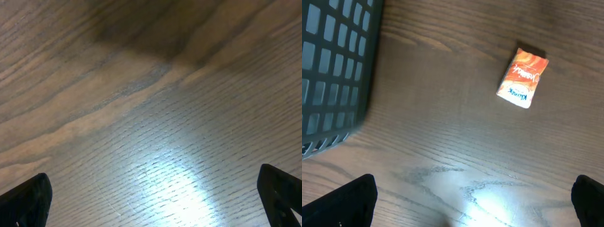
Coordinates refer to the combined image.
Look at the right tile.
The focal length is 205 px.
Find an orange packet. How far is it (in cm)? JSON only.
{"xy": [522, 77], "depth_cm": 28.5}
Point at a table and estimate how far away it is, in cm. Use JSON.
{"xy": [585, 139], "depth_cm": 31.2}
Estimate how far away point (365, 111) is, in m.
0.344
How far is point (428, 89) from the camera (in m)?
0.334
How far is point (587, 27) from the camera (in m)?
0.308
